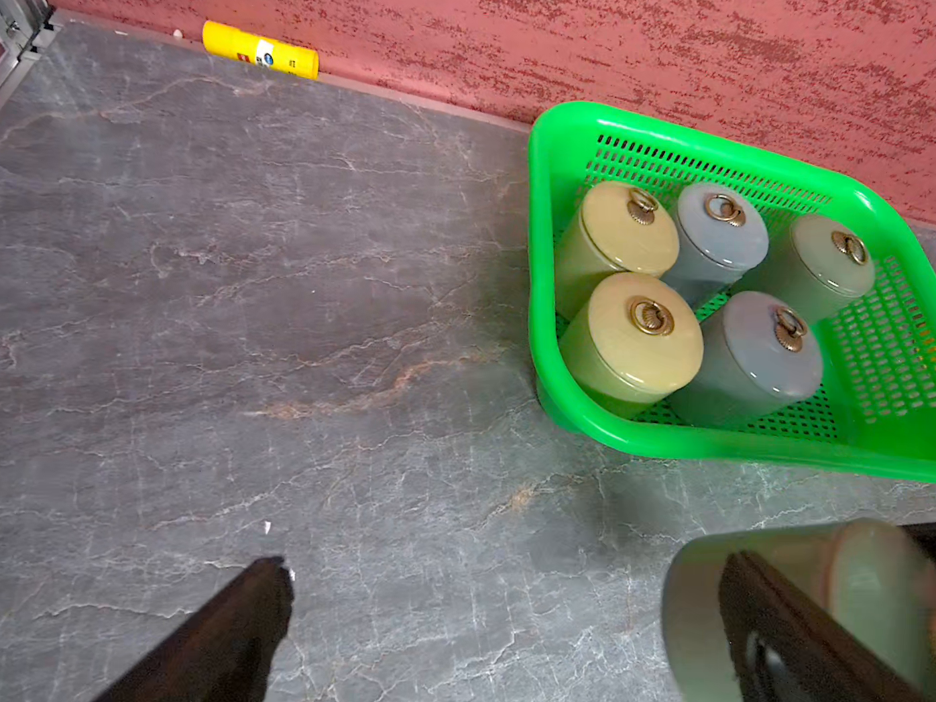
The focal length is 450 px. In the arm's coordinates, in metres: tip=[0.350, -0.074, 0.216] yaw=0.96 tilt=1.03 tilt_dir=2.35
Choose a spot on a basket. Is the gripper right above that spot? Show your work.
Basket: at (736, 452)
Spot straight below the gripper: (406, 595)
Gap right in the picture ~ 0.169 m
Gap up in the picture ~ 0.064 m
Picture right, in the arm's axes = (cos(yaw), sin(yaw)) = (cos(0.96), sin(0.96)) = (0.574, 0.819)
Picture up, in the arm's axes = (-sin(yaw), cos(yaw)) = (-0.819, 0.574)
Move = gap right * picture right + gap up * picture up = 0.169 * (0.574, 0.819) + 0.064 * (-0.819, 0.574) = (0.045, 0.175) m
Goal = tip + move = (0.350, -0.074) + (0.045, 0.175) = (0.395, 0.101) m
Distance to move = sqrt(0.045**2 + 0.175**2) = 0.181 m
Lined up (within 0.02 m)? 0.181 >= 0.02, so no
